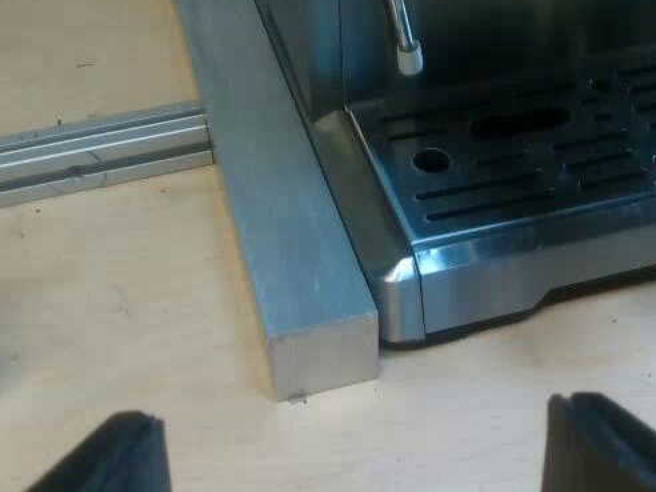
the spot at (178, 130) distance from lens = 50cm.
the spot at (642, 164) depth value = 41cm.
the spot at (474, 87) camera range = 46cm.
